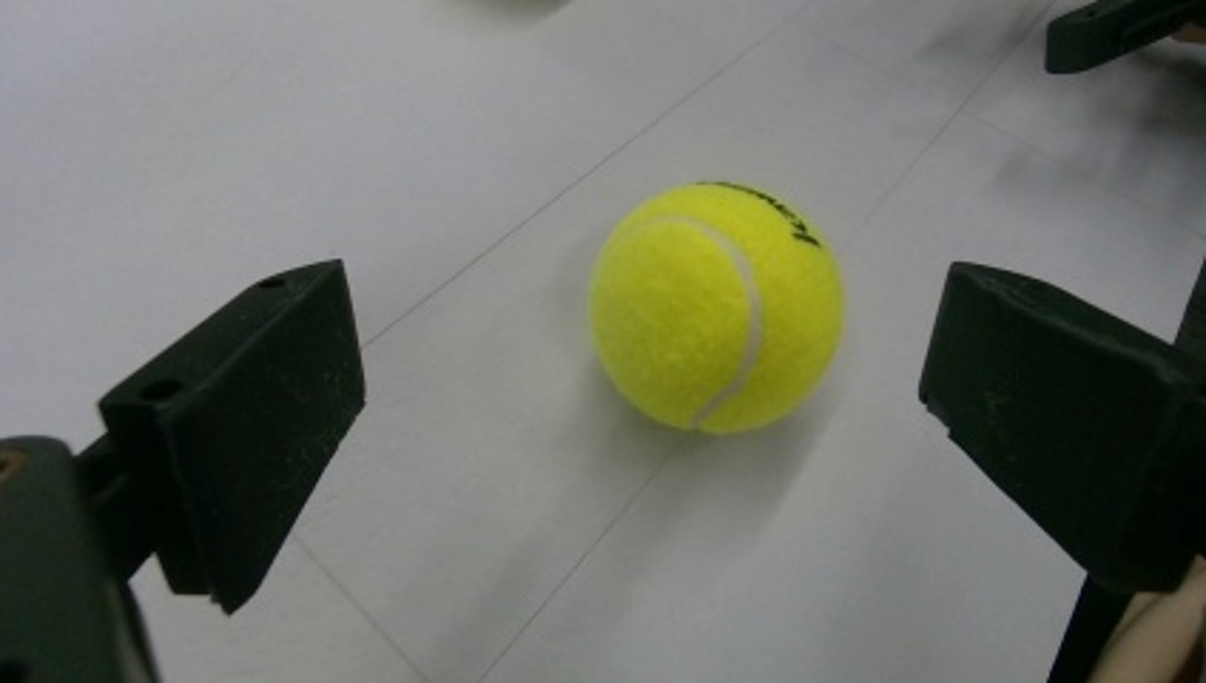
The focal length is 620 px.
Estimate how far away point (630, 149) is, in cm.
24.7
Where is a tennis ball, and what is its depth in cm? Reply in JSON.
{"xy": [718, 280], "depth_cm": 13.7}
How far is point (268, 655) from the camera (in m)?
0.146
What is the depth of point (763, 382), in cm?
14.4
